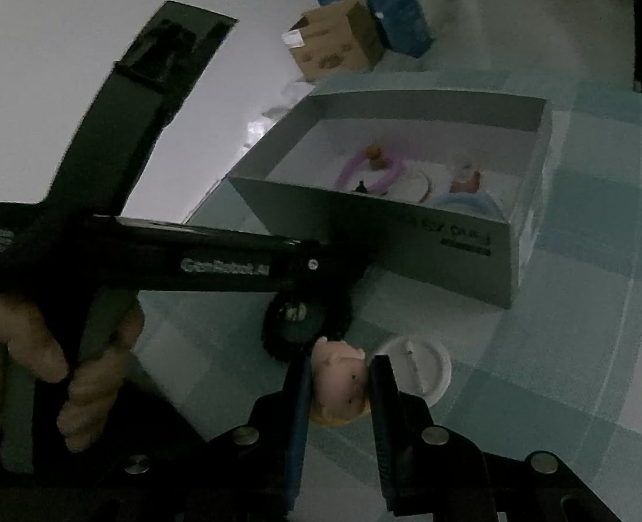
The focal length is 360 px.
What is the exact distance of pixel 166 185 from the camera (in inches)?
40.21

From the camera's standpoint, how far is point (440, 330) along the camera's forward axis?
16.9 cm

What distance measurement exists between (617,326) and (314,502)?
0.542 feet

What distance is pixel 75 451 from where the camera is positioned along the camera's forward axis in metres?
0.12

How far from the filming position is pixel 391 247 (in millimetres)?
180

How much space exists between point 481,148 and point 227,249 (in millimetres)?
173

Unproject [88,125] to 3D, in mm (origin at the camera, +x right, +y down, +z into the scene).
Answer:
(-76, -44, 93)

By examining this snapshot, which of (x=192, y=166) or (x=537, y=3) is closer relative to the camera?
(x=192, y=166)

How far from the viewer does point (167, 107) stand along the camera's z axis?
104 millimetres

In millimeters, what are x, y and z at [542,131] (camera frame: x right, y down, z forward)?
(100, -61, 135)

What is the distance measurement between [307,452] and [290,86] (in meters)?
1.24

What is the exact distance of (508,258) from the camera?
5.09 inches

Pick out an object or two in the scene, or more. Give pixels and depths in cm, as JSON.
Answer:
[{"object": "pink doll-head trinket", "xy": [338, 375], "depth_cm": 11.5}, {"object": "white round lid", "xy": [417, 366], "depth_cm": 16.1}, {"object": "teal checked tablecloth", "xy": [624, 334], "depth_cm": 12.0}]

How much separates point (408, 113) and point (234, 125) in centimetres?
101.6

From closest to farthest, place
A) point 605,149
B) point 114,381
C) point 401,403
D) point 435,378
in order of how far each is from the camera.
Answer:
point 401,403, point 114,381, point 435,378, point 605,149

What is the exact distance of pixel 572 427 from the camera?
11.1cm

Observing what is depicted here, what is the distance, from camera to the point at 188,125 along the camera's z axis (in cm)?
100.4

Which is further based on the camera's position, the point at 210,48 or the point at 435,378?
the point at 435,378
